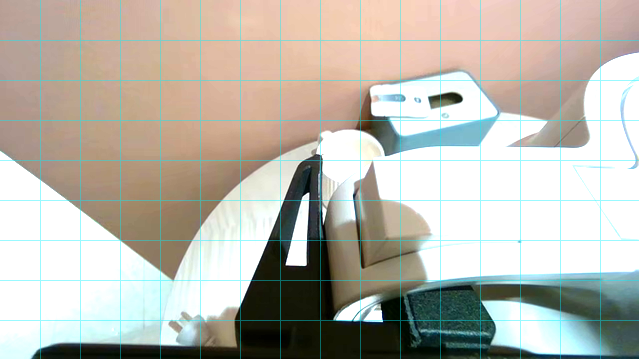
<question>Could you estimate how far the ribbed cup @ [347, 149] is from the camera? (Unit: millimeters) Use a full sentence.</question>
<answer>The distance between the camera and the ribbed cup @ [347, 149] comes out to 480 millimeters.</answer>
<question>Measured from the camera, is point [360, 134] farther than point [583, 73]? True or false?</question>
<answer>false</answer>
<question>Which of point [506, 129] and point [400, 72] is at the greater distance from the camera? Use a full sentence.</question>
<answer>Of point [506, 129] and point [400, 72], the one farther from the camera is point [506, 129].</answer>
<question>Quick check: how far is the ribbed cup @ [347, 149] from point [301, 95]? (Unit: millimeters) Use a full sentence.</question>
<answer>Between the ribbed cup @ [347, 149] and point [301, 95], the distance is 110 millimeters.</answer>
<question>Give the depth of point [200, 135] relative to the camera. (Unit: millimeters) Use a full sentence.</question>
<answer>Seen from the camera, point [200, 135] lies at a depth of 498 millimeters.</answer>
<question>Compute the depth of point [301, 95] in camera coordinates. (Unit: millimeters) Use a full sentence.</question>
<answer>The estimated depth of point [301, 95] from the camera is 494 millimeters.</answer>
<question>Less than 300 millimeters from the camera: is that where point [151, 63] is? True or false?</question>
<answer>false</answer>
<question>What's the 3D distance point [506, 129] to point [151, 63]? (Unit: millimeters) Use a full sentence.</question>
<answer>The distance separating point [506, 129] and point [151, 63] is roughly 626 millimeters.</answer>
